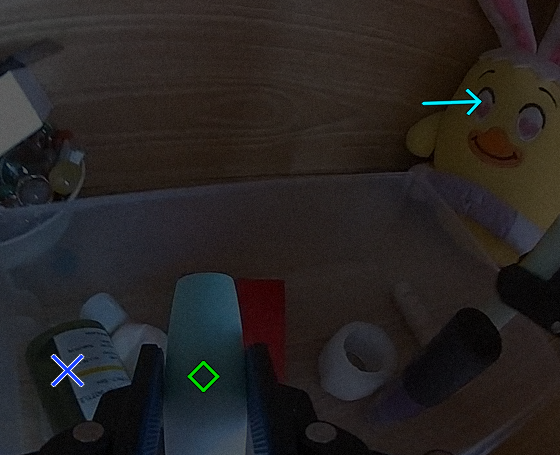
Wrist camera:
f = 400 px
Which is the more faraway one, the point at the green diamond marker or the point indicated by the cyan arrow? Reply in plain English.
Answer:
For the point at the green diamond marker versus the point indicated by the cyan arrow, the deeper object is the point indicated by the cyan arrow.
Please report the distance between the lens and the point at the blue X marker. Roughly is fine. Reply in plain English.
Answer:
Looking through the camera, the point at the blue X marker is about 127 millimetres away.
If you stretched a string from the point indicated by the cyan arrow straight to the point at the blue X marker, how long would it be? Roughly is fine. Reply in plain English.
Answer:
distance from the point indicated by the cyan arrow to the point at the blue X marker is roughly 328 millimetres
